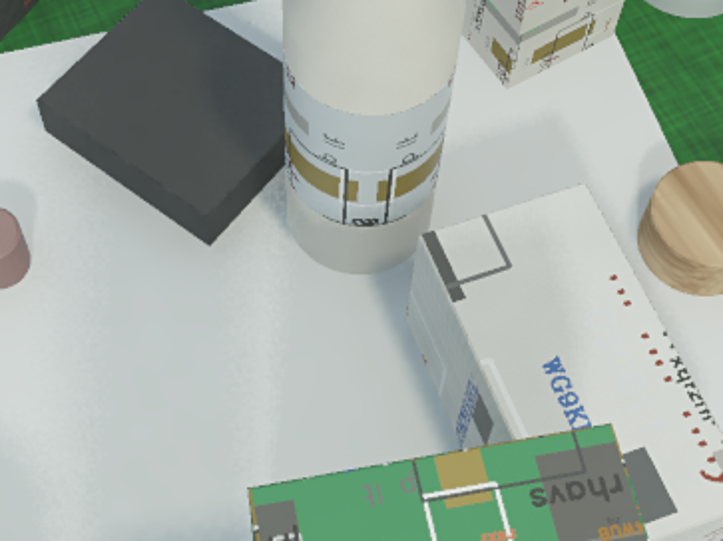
Operator: How far from the camera would you say the box near <176, 112> is?
Robot: 545 mm
Operator: how far away is the spot at <538, 305> from the camera in this shot
Robot: 460 mm
Operator: Which is farther out, the spot at <686, 382> or the spot at <722, 410>?
Robot: the spot at <722, 410>
Operator: Depth to the spot at <534, 110>, please.
Robot: 583 mm
